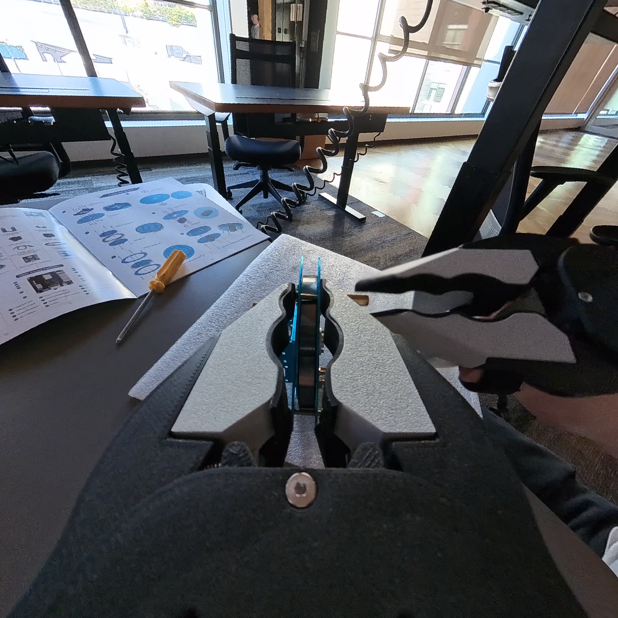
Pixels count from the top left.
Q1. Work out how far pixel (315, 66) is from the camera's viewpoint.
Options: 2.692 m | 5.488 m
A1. 2.692 m

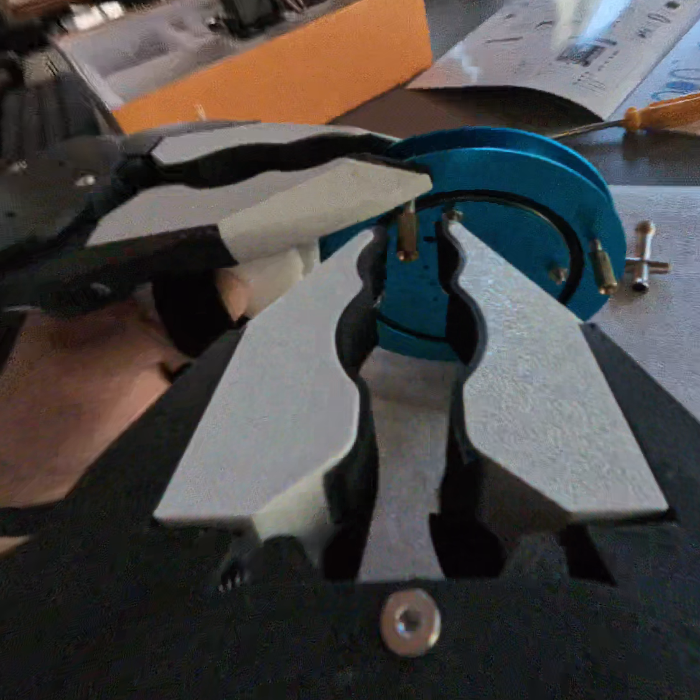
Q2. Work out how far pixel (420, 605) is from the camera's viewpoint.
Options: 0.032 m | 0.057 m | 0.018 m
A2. 0.057 m

